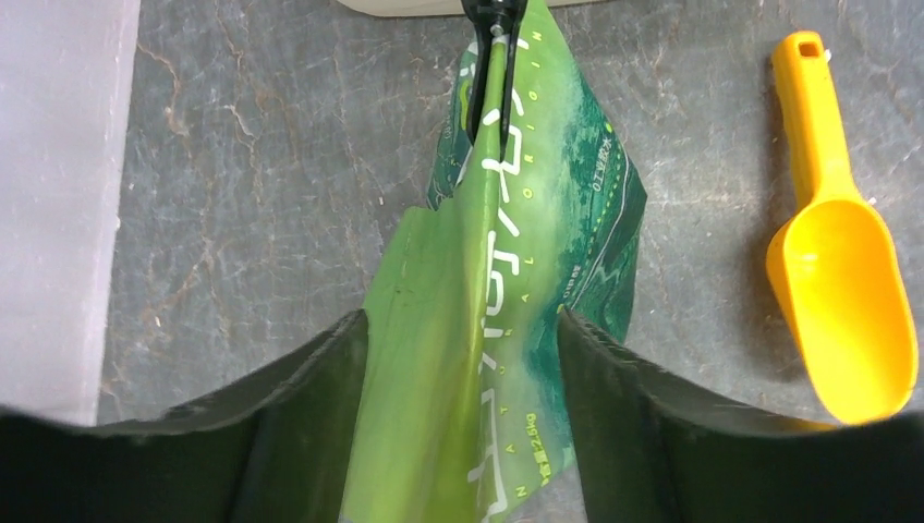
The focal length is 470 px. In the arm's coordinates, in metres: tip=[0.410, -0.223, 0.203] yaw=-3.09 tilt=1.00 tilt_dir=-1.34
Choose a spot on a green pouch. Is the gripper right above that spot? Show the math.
Green pouch: pixel (518, 251)
Spot straight below the gripper: (464, 321)
Offset right in the picture ≈ 0.015 m
Offset up in the picture ≈ 0.023 m
Picture right, in the arm's axes = (cos(yaw), sin(yaw)) = (cos(-3.09), sin(-3.09)) = (-0.999, -0.052)
Picture up, in the arm's axes = (-sin(yaw), cos(yaw)) = (0.052, -0.999)
Move = offset right · picture right + offset up · picture up = 0.015 · (-0.999, -0.052) + 0.023 · (0.052, -0.999) = (-0.014, -0.024) m
Goal = tip + move = (0.410, -0.223) + (-0.014, -0.024) = (0.396, -0.247) m
Distance to move = √((-0.014)² + (-0.024)²) = 0.028 m
Lined up (within 0.02 m)? 0.028 ≥ 0.02, so no
